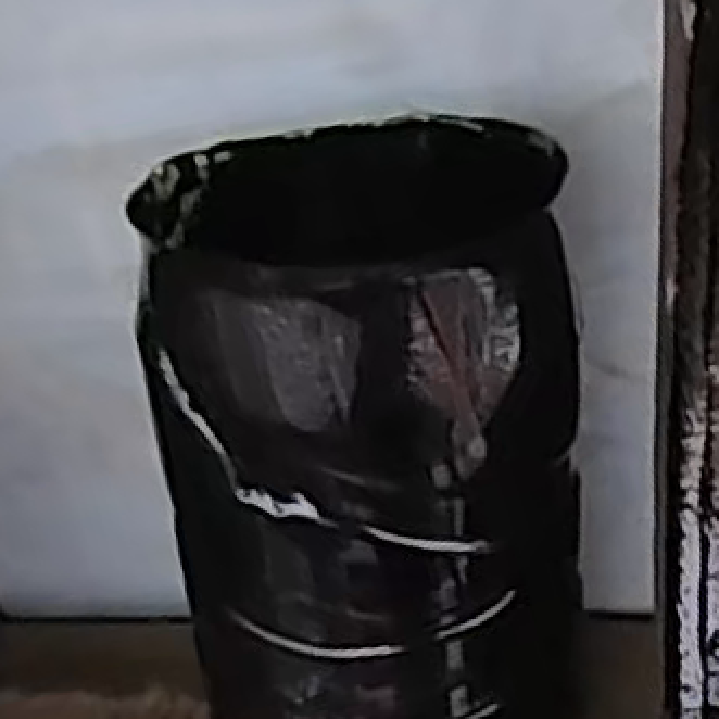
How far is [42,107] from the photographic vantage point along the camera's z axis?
0.348 metres

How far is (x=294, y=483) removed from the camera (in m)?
0.252

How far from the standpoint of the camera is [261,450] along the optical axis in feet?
0.826

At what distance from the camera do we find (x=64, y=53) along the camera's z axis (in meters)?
0.342

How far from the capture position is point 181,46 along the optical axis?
1.119 feet

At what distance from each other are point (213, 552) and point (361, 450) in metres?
0.044

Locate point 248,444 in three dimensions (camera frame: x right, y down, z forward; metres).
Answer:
(-0.019, 0.015, 0.252)

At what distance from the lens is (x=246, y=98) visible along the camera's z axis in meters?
0.345

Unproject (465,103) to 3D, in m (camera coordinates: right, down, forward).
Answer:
(0.026, -0.061, 0.337)

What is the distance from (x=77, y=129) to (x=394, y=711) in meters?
0.159

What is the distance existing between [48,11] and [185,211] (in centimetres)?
7.9

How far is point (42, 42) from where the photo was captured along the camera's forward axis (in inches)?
13.42

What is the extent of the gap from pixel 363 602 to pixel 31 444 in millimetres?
145

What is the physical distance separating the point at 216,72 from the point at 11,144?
0.176ft

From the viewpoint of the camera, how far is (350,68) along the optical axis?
338mm

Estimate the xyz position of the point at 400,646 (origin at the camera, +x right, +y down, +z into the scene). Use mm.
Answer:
(8, 59, 285)

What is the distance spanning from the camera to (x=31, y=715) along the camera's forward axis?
34.0cm
